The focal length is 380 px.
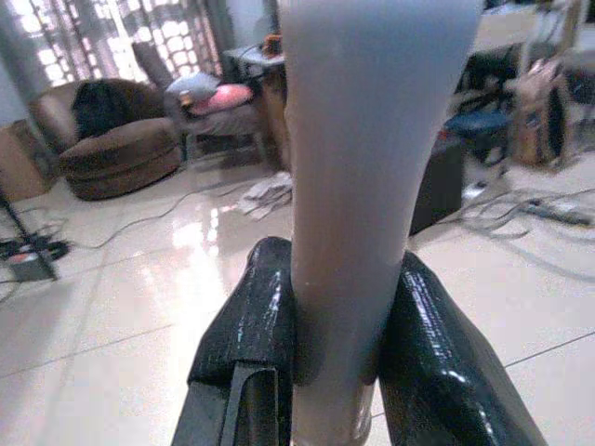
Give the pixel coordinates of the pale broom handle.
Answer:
(367, 177)

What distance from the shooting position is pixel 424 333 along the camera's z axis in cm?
6.2

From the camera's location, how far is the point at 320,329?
0.07 m

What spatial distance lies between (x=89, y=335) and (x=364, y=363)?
127.7 cm

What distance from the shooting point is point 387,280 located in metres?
0.06

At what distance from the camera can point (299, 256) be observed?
6.4cm

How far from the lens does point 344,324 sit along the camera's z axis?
67mm

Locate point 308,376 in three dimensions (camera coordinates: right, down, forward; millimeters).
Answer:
(1, 31, 77)

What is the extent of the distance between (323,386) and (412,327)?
25 millimetres

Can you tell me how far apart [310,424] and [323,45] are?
81mm

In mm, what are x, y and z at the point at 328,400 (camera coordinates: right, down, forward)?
(6, 38, 80)

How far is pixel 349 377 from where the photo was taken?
0.247 feet

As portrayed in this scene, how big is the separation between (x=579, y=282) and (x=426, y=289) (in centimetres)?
120.6

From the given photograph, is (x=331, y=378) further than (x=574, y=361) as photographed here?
No

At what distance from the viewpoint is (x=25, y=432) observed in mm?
892

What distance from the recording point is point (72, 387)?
0.98 m

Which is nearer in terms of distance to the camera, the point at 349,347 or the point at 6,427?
the point at 349,347
